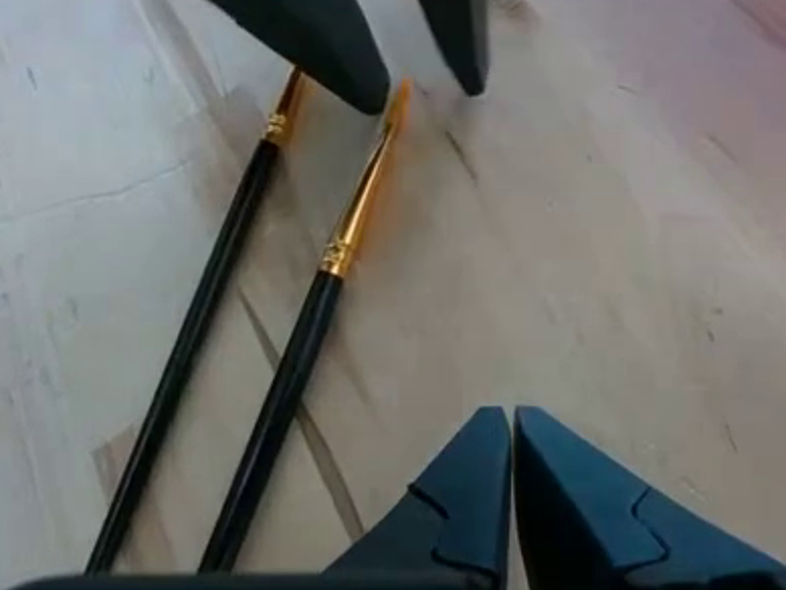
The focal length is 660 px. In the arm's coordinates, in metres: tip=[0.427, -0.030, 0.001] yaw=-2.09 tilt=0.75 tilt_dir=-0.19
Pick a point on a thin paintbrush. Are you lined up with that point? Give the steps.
Thin paintbrush: pixel (281, 405)
Spot straight below the gripper: (531, 446)
Gap right in the picture ≈ -0.048 m
Gap up in the picture ≈ 0.009 m
Picture right, in the arm's axes = (cos(yaw), sin(yaw)) = (cos(-2.09), sin(-2.09)) = (-0.496, -0.868)
Picture up, in the arm's axes = (-sin(yaw), cos(yaw)) = (0.868, -0.496)
Move = gap right · picture right + gap up · picture up = -0.048 · (-0.496, -0.868) + 0.009 · (0.868, -0.496) = (0.032, 0.037) m
New position = tip + move = (0.427, -0.030) + (0.032, 0.037) = (0.459, 0.007) m
Distance to move = √(0.032² + 0.037²) = 0.049 m
Lined up (within 0.02 m)? 0.049 ≥ 0.02, so no
